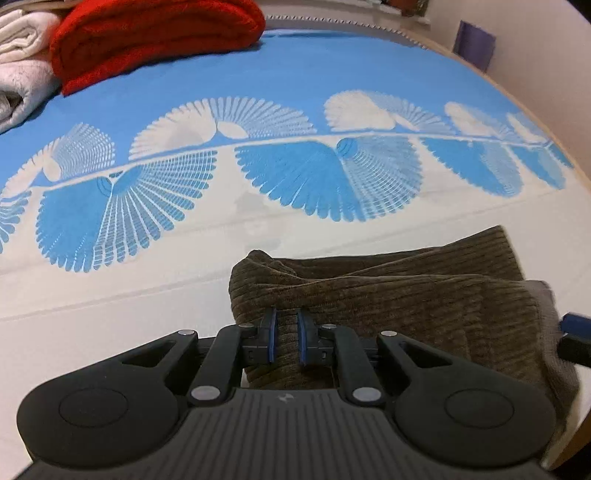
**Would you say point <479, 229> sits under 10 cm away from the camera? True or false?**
false

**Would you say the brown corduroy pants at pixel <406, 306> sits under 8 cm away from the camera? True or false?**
false

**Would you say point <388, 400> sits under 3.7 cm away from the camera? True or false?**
false

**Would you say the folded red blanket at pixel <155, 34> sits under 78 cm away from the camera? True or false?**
true

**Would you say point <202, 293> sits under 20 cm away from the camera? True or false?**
false

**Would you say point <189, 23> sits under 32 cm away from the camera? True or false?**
false

